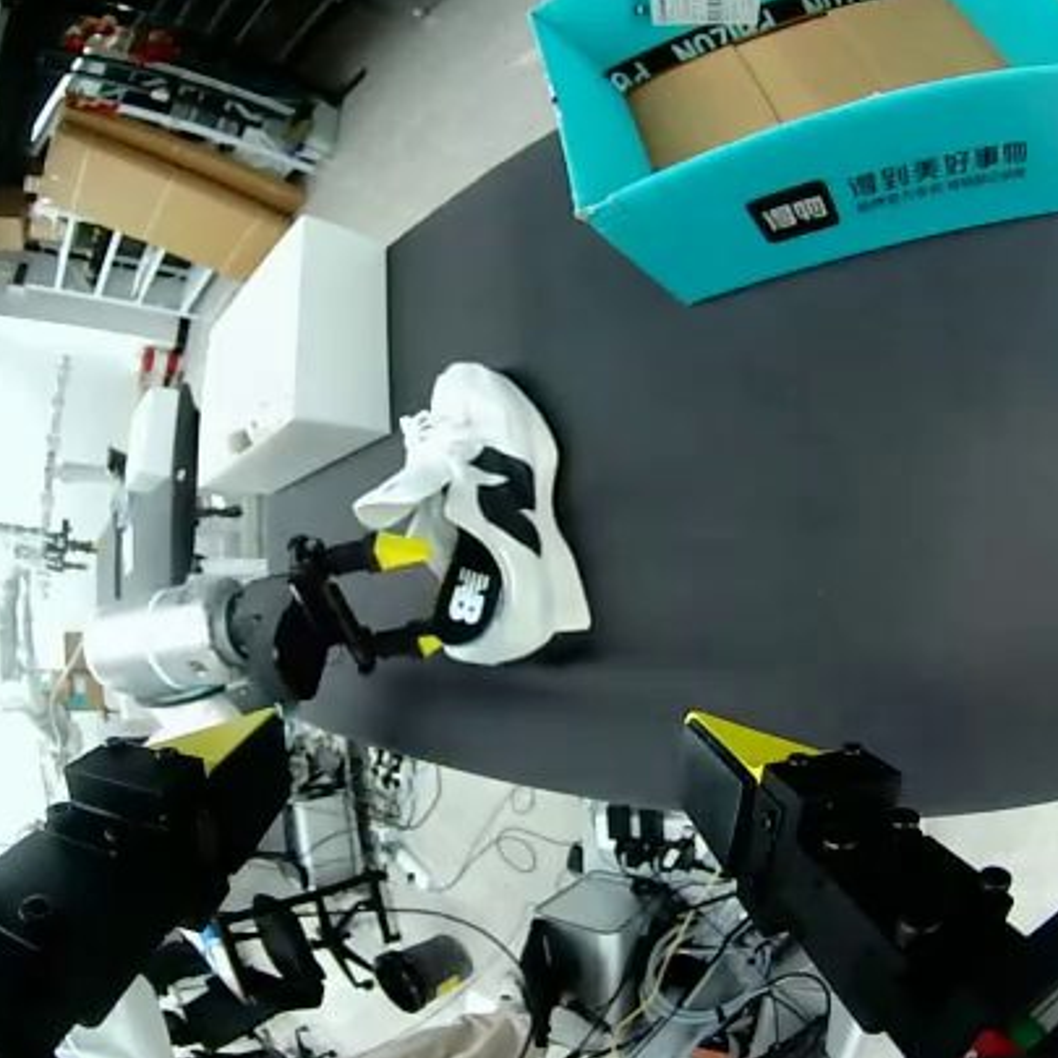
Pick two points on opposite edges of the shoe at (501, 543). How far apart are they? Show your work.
Physical size ≈ 22.6 cm
Opposite edges: (417, 416), (558, 630)
Apparent size = √((558 − 417)² + (630 − 416)²) = 256 px
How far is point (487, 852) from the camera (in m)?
1.552
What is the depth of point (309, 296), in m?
0.622
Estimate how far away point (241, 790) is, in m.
0.099
